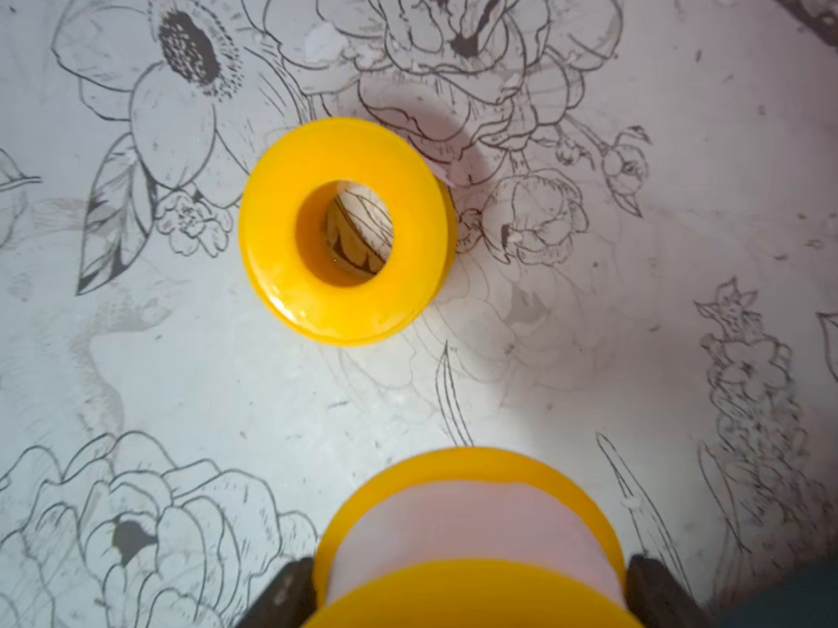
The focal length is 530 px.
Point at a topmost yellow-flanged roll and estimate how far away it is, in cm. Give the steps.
Position in the image: (340, 306)
Edges: (266, 153), (422, 310)
Apparent size = sqrt((422 - 266)^2 + (310 - 153)^2) = 221 px
Real size ≈ 5.8 cm
Distance from the camera = focal length * real size / apparent size = 530 * 5.8 / 221 = 13.9 cm
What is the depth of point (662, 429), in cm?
17.0
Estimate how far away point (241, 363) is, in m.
0.175
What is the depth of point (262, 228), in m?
0.145
